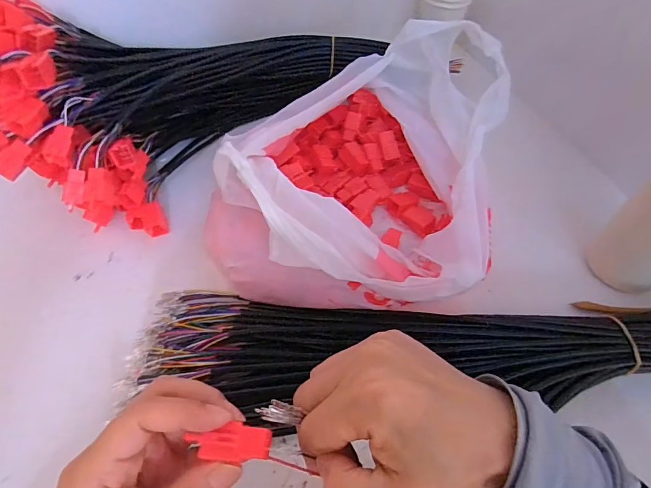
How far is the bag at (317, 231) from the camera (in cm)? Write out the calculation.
Edges: (213, 165), (484, 165)
Actual span ≈ 25.3 cm
Span in pixels = 484 − 213 = 271 px
Focal length ≈ 400 px
Distance from the camera = focal length × actual span / span in pixels = 400 × 25.3 / 271 = 37.3 cm
